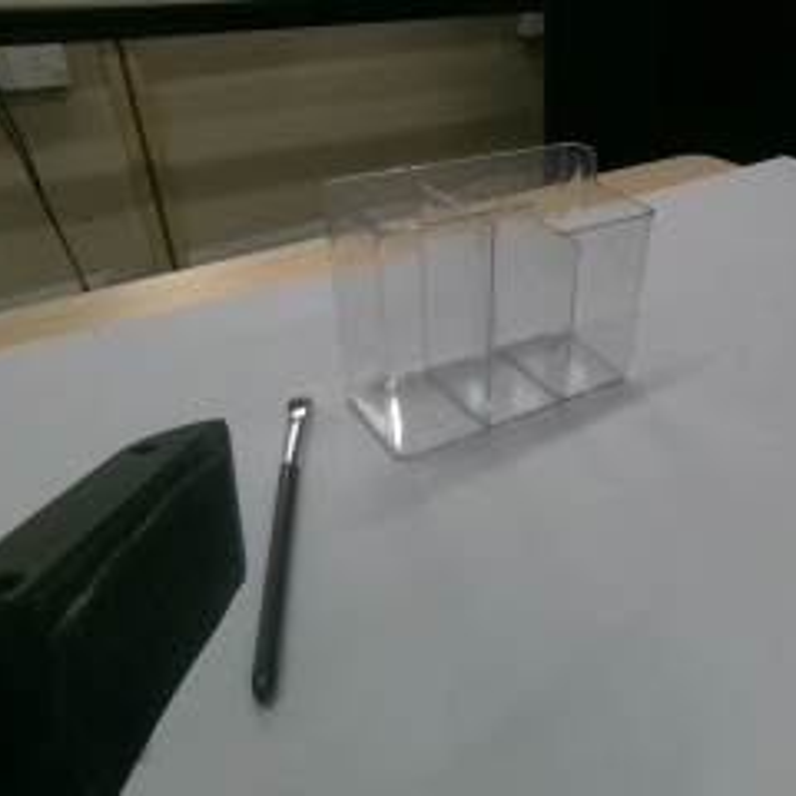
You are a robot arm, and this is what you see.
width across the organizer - 132 millimetres
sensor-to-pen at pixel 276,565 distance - 246 millimetres
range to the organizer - 262 millimetres
